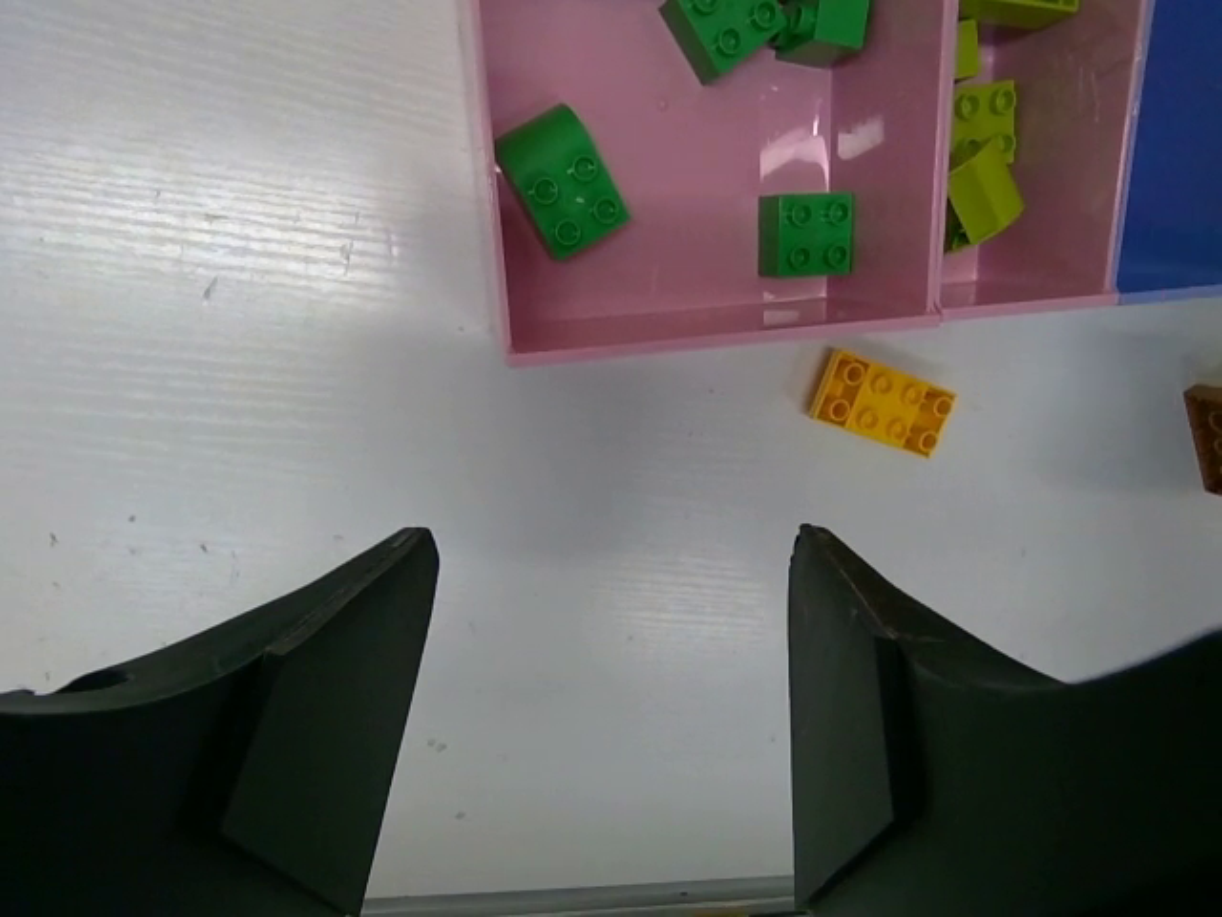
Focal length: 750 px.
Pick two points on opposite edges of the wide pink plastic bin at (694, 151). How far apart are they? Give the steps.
Real size ≈ 15.9 cm
Edge pixels: (489, 181), (944, 181)
Size in the image = 944 − 489 = 455 px
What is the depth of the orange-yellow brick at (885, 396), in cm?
31.8
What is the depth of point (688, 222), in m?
0.299
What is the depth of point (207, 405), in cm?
27.9
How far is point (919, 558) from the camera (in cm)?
37.2
